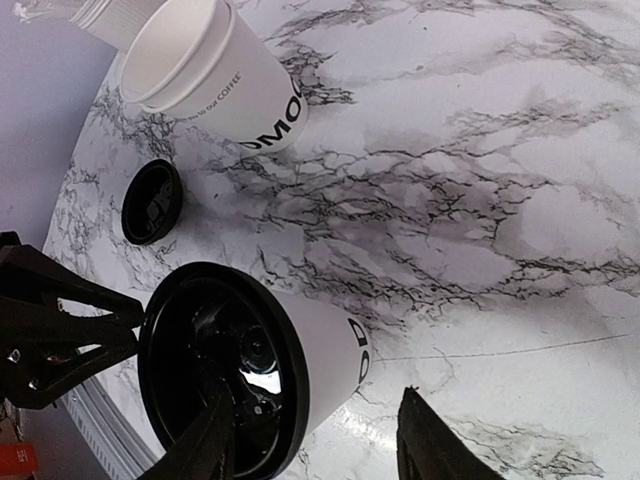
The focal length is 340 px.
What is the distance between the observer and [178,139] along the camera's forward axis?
1.136 ft

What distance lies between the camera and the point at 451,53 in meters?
0.213

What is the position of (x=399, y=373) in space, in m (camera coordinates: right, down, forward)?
(0.054, 0.083, 0.195)

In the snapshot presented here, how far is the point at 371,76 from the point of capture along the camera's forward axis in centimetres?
24.2

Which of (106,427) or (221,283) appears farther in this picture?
(106,427)

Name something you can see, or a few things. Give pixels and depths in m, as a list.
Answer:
- spare lid (152, 202): 0.337 m

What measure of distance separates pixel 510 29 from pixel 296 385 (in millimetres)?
265

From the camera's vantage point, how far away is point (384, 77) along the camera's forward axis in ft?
0.775

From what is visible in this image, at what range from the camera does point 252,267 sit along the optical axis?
0.264m

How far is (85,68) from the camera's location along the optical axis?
1.732 ft

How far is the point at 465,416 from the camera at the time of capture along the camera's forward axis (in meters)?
0.170

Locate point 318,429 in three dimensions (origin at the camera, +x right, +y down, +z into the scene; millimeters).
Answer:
(5, 132, 212)

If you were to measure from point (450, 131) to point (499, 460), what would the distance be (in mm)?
208

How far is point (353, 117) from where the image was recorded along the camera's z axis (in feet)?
0.798

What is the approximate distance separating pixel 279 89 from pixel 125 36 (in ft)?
0.799

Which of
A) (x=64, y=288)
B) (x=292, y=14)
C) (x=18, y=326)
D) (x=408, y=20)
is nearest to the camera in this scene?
(x=18, y=326)

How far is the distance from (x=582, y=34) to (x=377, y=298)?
24.3 centimetres

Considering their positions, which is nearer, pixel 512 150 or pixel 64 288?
pixel 64 288
